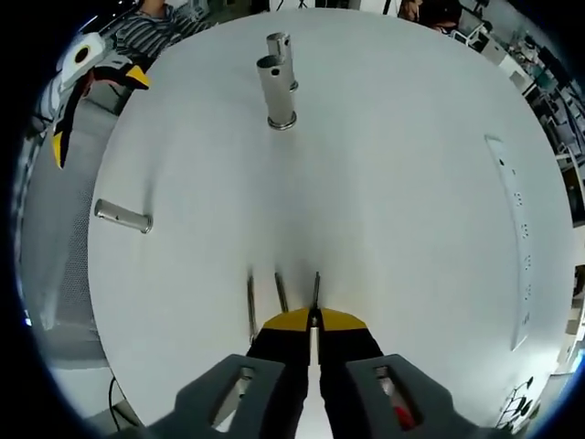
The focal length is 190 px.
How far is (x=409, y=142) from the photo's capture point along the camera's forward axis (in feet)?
0.483

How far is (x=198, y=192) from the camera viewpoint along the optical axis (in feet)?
0.468

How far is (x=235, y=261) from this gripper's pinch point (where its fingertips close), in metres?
0.064

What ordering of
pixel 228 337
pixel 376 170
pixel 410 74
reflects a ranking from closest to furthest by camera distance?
1. pixel 228 337
2. pixel 376 170
3. pixel 410 74

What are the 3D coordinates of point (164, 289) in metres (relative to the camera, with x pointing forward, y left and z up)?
(0.127, 0.119, -0.056)

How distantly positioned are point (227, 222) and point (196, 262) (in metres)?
0.040

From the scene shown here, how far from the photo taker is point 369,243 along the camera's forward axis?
0.131m

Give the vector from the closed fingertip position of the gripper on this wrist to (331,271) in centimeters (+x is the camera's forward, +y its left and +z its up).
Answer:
(0.3, -1.4, 3.0)

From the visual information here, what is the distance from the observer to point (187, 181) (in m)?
0.145

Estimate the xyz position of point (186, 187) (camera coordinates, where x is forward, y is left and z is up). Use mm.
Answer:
(144, 103, 32)

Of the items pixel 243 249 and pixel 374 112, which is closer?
pixel 243 249

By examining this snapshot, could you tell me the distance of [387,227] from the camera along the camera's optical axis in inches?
5.23

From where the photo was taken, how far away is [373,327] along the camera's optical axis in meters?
0.119

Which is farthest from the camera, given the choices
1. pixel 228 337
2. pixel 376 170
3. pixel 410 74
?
pixel 410 74

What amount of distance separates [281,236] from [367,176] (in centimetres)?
7.8

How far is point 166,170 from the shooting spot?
0.490 ft

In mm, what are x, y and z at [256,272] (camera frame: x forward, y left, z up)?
(129, 34, -33)

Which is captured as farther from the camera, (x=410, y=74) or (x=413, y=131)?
(x=410, y=74)

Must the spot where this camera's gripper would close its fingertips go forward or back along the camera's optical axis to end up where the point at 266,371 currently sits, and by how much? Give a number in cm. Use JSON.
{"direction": "back", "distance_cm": 7.3}

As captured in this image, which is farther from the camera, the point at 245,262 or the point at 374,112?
the point at 374,112

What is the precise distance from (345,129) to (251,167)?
8.5 centimetres

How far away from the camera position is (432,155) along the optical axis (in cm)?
14.4

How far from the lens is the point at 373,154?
145 mm

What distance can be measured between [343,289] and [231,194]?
4.23 inches

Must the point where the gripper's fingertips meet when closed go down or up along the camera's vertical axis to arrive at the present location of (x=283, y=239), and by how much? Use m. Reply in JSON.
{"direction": "up", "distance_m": 0.051}

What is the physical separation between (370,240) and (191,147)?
0.177 m

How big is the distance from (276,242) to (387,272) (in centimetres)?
8.1
